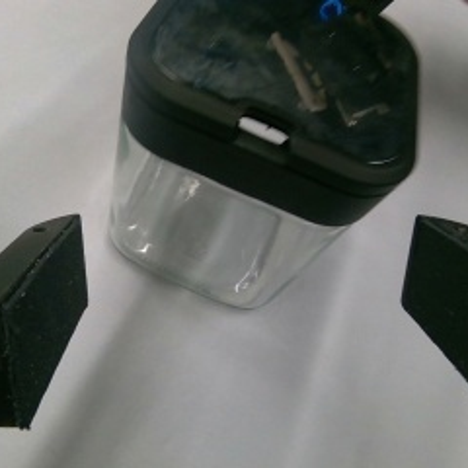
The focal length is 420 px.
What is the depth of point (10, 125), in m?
0.181
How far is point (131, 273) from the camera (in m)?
0.160
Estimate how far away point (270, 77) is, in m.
0.102
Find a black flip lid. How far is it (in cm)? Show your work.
Pixel: (270, 100)
Edges: (123, 101), (417, 121)
Size in pixels = sqrt((417 - 123)^2 + (121 - 101)^2) = 295 px
True size ≈ 7.4 cm
Depth = focal length * true size / size in pixels = 420 * 7.4 / 295 = 10.5 cm
